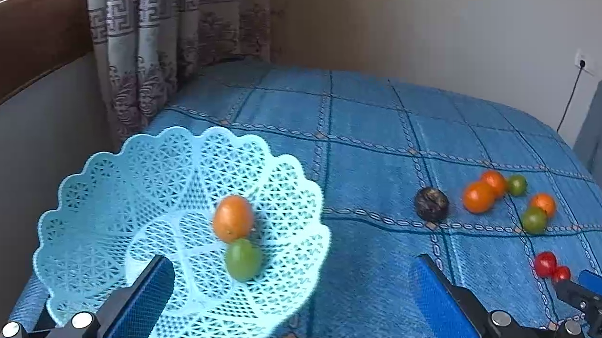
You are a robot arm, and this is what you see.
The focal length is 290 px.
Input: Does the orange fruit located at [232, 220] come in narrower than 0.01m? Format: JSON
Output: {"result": false}
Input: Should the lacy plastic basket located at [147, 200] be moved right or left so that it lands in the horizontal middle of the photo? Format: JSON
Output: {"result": "right"}
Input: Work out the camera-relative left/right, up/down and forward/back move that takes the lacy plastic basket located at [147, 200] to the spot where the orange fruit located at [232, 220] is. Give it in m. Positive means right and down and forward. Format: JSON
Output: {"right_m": 0.089, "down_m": 0.010, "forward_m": -0.037}
